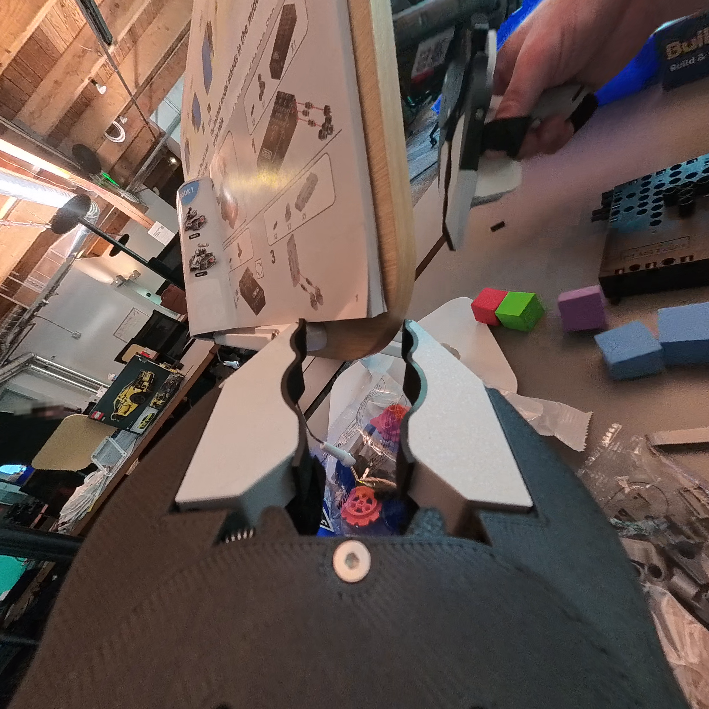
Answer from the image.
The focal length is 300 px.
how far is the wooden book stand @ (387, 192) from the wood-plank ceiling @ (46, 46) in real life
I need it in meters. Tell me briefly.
About 5.982 m, straight-line.
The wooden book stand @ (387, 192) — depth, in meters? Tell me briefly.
Estimated at 0.102 m.
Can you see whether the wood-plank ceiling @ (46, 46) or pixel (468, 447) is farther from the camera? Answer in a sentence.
The wood-plank ceiling @ (46, 46) sits farther back.
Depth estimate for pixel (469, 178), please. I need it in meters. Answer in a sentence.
Its depth is about 0.247 m.
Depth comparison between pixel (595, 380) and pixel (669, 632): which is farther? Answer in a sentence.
The more distant is pixel (595, 380).
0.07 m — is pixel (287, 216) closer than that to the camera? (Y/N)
N.
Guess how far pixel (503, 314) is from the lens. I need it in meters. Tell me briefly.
Depth: 0.266 m.
